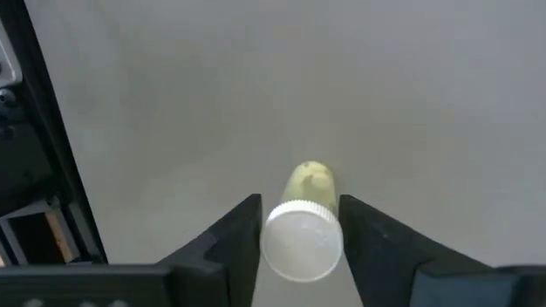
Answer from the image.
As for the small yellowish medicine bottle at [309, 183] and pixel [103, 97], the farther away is pixel [103, 97].
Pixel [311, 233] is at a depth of 0.082m.
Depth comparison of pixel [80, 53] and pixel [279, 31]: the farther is pixel [80, 53].
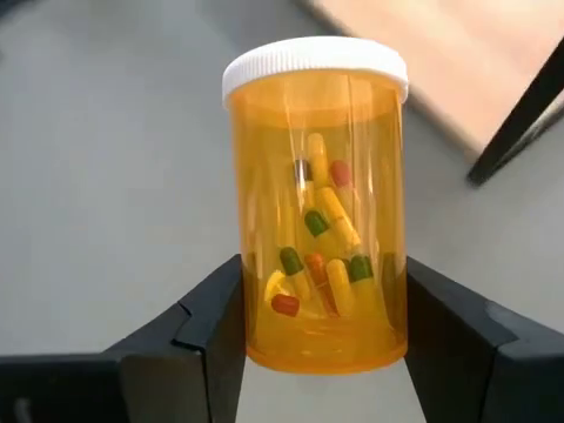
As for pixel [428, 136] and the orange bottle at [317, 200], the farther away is pixel [428, 136].
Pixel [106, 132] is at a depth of 0.341m.
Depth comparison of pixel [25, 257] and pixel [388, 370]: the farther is pixel [25, 257].
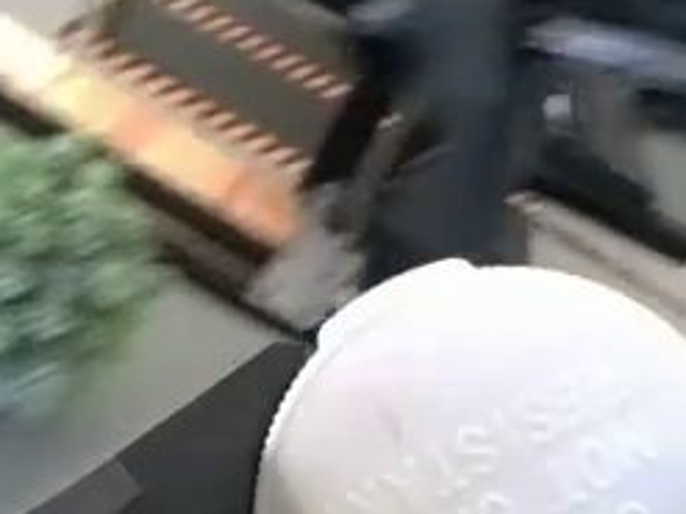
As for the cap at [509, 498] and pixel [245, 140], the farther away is pixel [245, 140].
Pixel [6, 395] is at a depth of 0.445m.
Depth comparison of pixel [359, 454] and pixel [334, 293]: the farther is pixel [334, 293].
